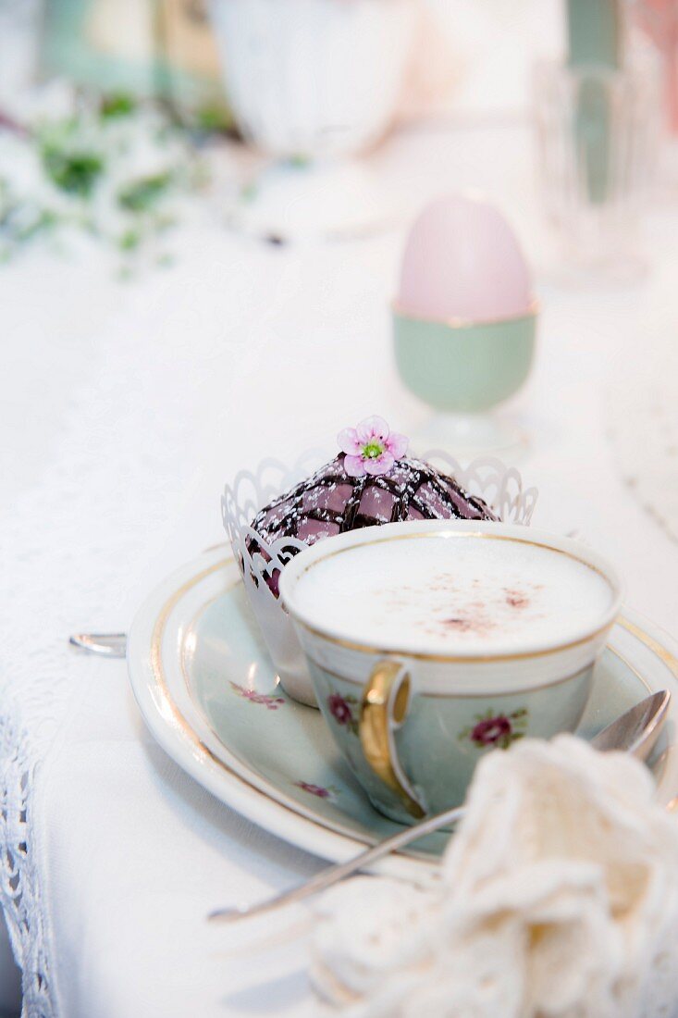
Q1. Grasp planning: width of the egg cup at (466, 376)?
(A) 14 millimeters
(B) 48 millimeters
(C) 8 millimeters
(D) 26 millimeters
A1. (B)

Q2. How far apart, point to point, are the white lace cupcake wrapper at (286, 548) and the pink egg at (463, 264)?
(A) 211 millimeters
(B) 447 millimeters
(C) 47 millimeters
(D) 99 millimeters
A2. (A)

Q3. width of the pink egg at (463, 264)?
(A) 26 millimeters
(B) 48 millimeters
(C) 89 millimeters
A3. (B)

Q4. teleop here, will the cupcake at (347, 506) fit between the pads at 60 millimeters open?
(A) Yes
(B) No
A4. (B)

Q5. What gripper opening do I need for the teacup at (445, 649)?
(A) 141 millimeters
(B) 72 millimeters
(C) 101 millimeters
A5. (B)

